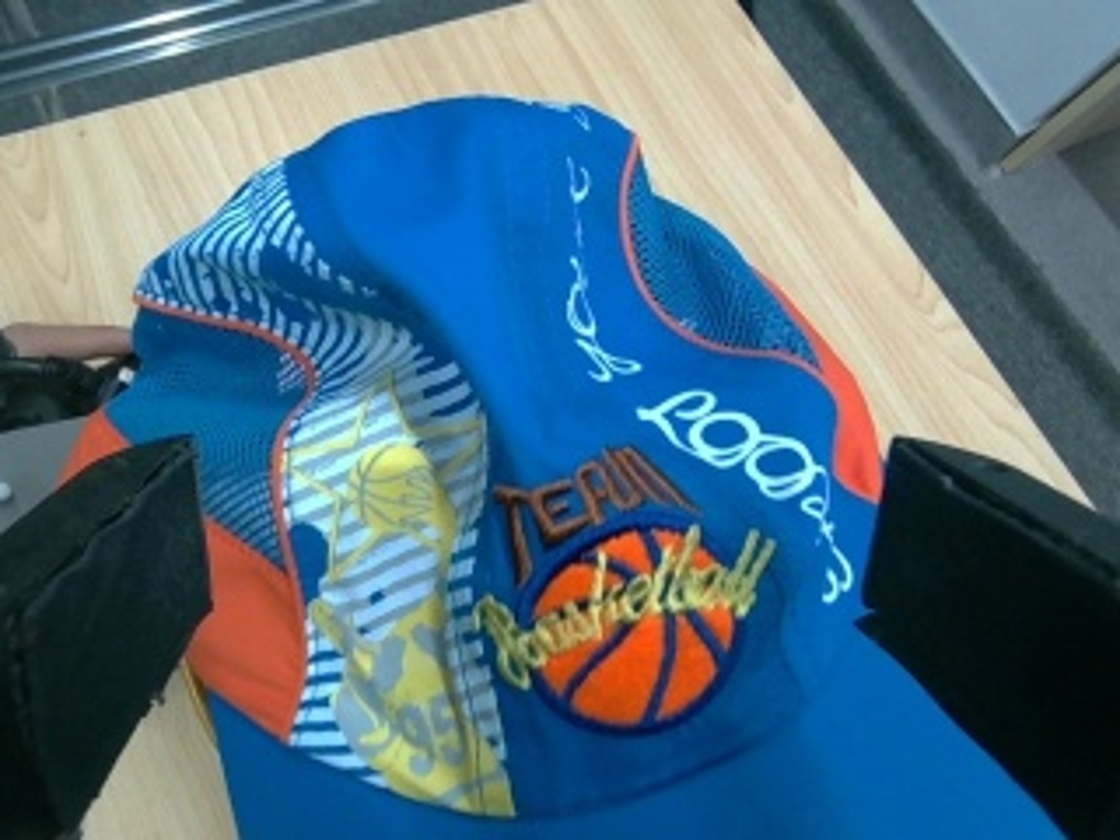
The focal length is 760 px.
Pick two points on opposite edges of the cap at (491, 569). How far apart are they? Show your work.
True span ≈ 13.7 cm
Endpoints: (212, 693), (862, 406)
Span in pixels = √((862 − 212)² + (693 − 406)²) = 711 px
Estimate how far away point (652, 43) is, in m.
0.51
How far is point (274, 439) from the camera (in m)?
0.14
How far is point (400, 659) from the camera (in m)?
0.13
